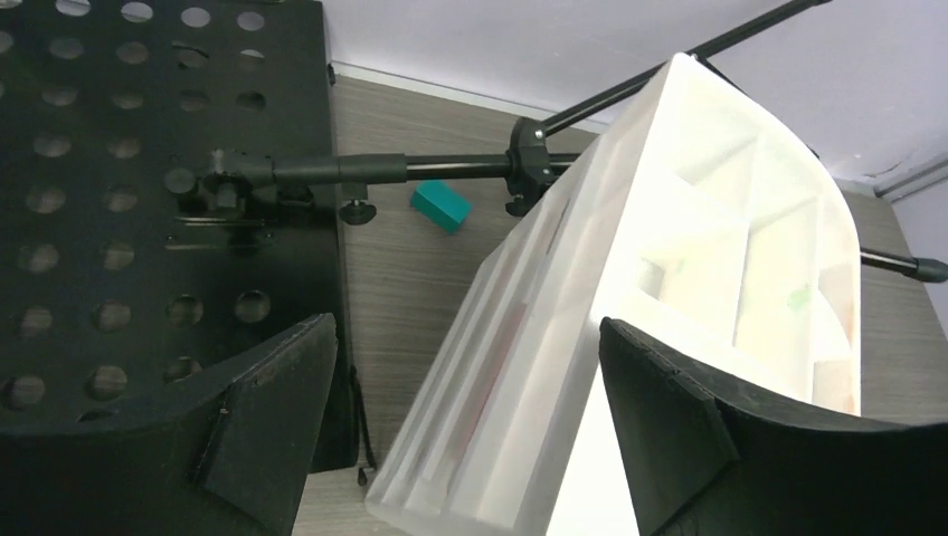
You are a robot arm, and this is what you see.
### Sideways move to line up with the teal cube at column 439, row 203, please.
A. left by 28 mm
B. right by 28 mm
A

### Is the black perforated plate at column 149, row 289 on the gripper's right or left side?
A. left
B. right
A

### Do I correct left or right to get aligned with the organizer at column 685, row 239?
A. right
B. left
A

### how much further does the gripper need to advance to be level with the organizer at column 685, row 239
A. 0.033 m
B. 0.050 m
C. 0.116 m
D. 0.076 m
D

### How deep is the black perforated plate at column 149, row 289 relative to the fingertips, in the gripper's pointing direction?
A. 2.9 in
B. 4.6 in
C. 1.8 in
B

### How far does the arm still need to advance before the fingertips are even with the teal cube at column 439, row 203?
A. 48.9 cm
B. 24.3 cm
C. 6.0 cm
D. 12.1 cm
B

